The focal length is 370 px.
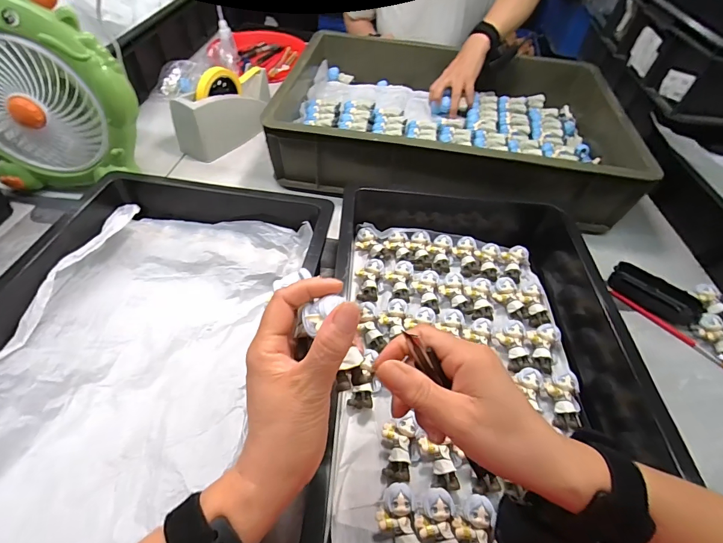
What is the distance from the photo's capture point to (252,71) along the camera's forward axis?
26.83 inches

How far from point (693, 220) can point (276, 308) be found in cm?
59.5

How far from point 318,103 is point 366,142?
18.7cm

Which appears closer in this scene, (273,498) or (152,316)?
(273,498)

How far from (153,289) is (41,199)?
28.1 centimetres

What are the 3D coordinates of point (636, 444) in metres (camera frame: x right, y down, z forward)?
(0.269, 0.169, 0.365)

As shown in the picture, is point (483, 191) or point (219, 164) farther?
point (219, 164)

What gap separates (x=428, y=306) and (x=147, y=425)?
0.323 m

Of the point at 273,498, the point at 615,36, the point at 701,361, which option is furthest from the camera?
the point at 615,36

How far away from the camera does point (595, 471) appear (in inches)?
8.59

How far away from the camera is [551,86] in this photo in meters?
0.742

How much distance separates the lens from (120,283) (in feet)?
1.444

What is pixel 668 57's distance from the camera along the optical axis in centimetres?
59.6

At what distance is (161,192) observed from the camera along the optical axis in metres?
0.504

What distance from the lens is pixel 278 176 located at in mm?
607

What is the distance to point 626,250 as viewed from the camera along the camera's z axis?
56.4 cm

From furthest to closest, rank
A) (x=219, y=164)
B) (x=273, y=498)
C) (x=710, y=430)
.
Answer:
(x=219, y=164), (x=710, y=430), (x=273, y=498)

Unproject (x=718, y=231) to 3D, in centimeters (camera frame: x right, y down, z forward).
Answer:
(46.2, -5.2, 48.3)

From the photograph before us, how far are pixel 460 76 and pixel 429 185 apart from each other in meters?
0.255

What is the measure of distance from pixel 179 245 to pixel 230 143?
0.266m

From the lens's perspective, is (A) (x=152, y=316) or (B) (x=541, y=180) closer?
(A) (x=152, y=316)

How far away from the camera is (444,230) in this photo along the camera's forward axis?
552mm

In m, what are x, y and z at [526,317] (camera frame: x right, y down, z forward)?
(0.209, 0.058, 0.471)
